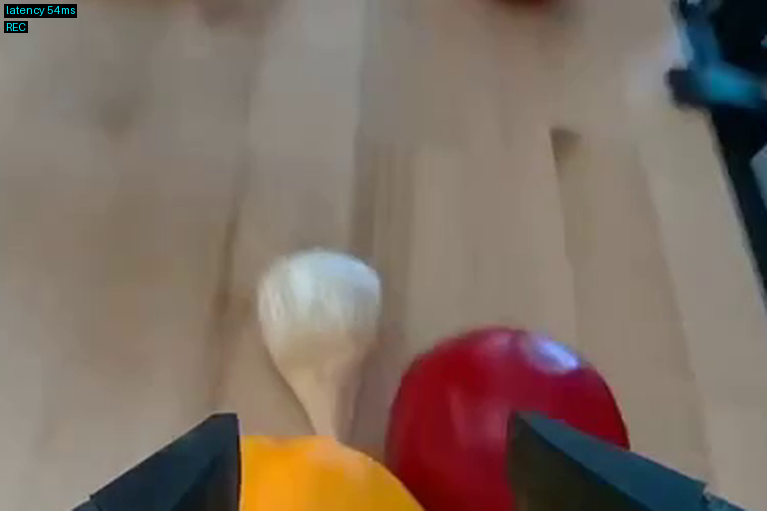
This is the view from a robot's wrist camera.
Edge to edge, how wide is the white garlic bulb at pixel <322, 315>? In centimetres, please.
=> 3.6
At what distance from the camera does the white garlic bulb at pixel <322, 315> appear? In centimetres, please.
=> 20.2
